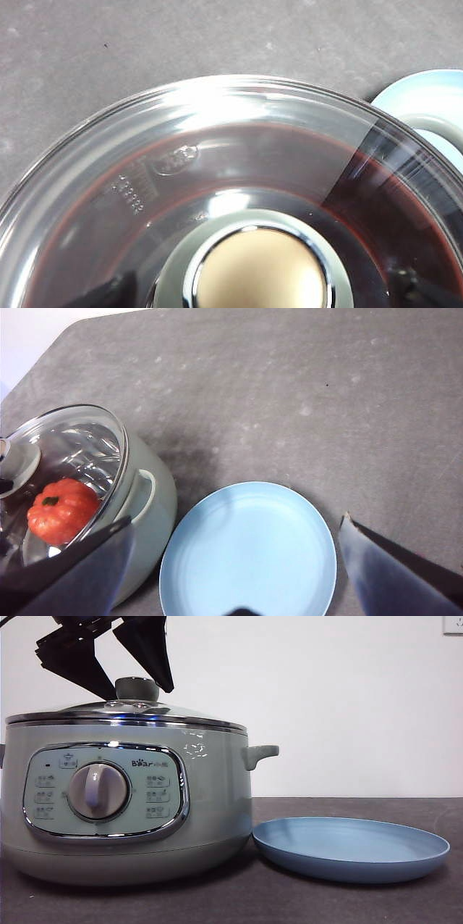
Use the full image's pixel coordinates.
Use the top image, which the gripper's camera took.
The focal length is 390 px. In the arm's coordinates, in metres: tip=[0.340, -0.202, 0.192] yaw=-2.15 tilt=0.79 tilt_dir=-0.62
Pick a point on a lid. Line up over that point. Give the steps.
Lid: at (240, 167)
Spot straight below the gripper: (263, 280)
Offset right in the picture ≈ -0.010 m
Offset up in the picture ≈ 0.083 m
Picture right, in the arm's axes = (cos(yaw), sin(yaw)) = (cos(-2.15), sin(-2.15)) = (-0.547, -0.837)
Picture up, in the arm's axes = (-sin(yaw), cos(yaw)) = (0.837, -0.547)
Move = offset right * picture right + offset up * picture up = -0.010 * (-0.547, -0.837) + 0.083 * (0.837, -0.547) = (0.075, -0.037) m
Goal = tip + move = (0.340, -0.202) + (0.075, -0.037) = (0.415, -0.239) m
Length of the move = sqrt(0.075^2 + (-0.037)^2) = 0.084 m
Lined up already (within 0.02 m)? 0.084 >= 0.02, so no
